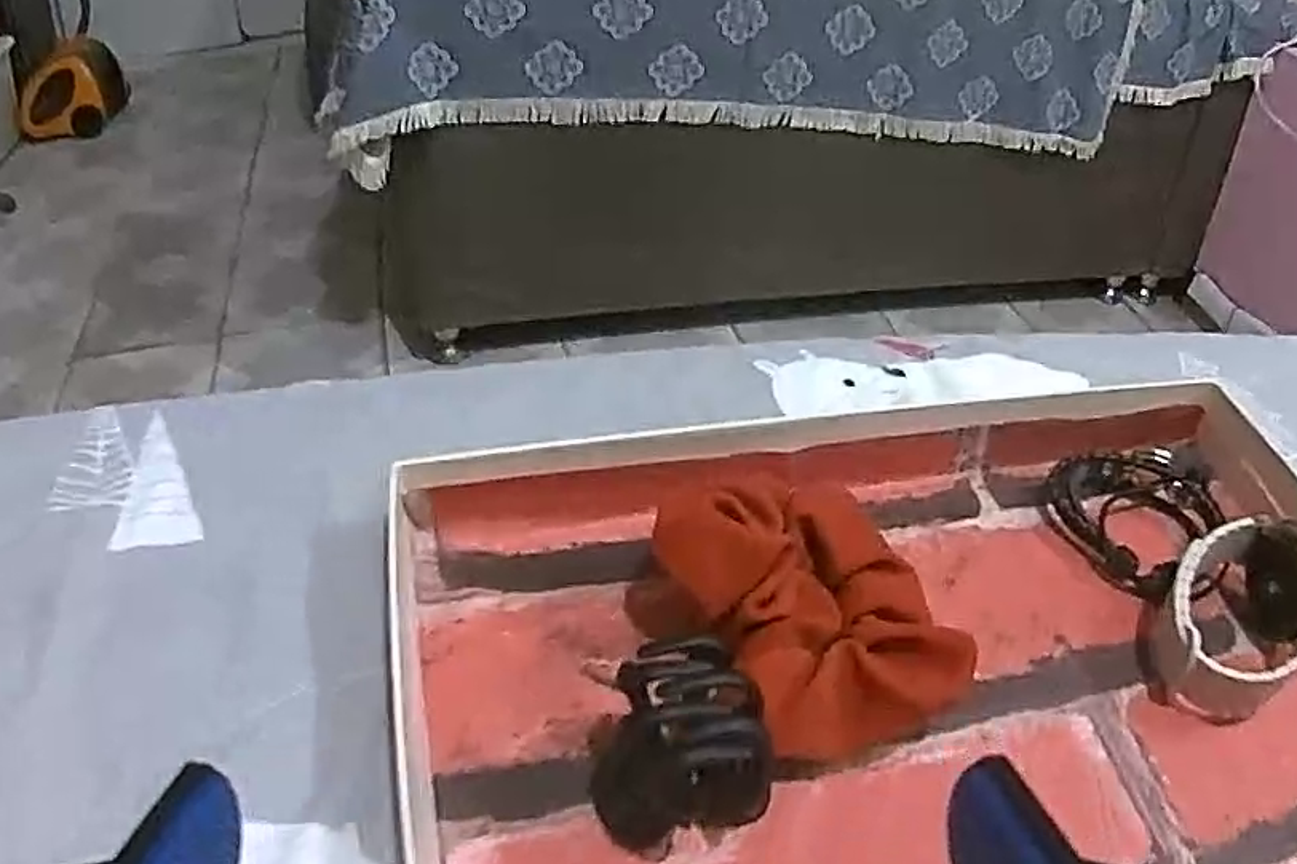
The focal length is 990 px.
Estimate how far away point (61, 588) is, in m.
0.302
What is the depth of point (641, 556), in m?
0.323
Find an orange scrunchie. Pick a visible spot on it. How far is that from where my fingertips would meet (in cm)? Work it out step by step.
Where the fingertips would meet: pixel (586, 747), depth ~ 13.1 cm
Orange scrunchie: pixel (794, 577), depth ~ 27.9 cm
Forward = object depth - fingertip depth = 27.9 - 13.1 = 14.8 cm
Right of the fingertips ~ 6.0 cm
Down from the fingertips ~ -1.0 cm
Straight-line distance = sqrt(forward**2 + right**2 + down**2) = sqrt(14.8**2 + 6.0**2 + (-1.0)**2) = 16.0 cm
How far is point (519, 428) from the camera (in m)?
0.369
